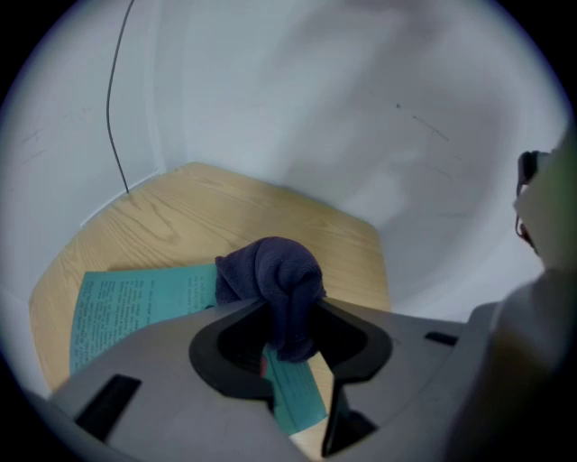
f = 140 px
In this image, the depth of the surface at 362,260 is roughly 239 mm.
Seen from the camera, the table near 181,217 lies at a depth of 210 mm.
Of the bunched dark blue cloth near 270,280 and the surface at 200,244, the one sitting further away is the surface at 200,244.
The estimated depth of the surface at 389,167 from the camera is 245 mm.
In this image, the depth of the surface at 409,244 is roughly 337 mm.
